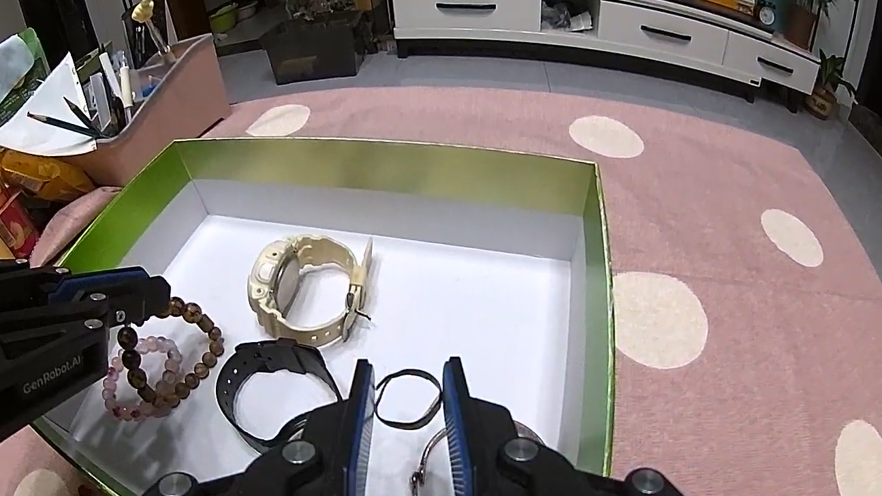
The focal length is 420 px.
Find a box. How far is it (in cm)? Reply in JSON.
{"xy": [490, 269], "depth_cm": 24.6}
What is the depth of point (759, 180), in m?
0.293
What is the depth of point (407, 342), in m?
0.218
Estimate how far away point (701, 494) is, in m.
0.141
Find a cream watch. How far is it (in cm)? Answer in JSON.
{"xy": [278, 269], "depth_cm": 21.2}
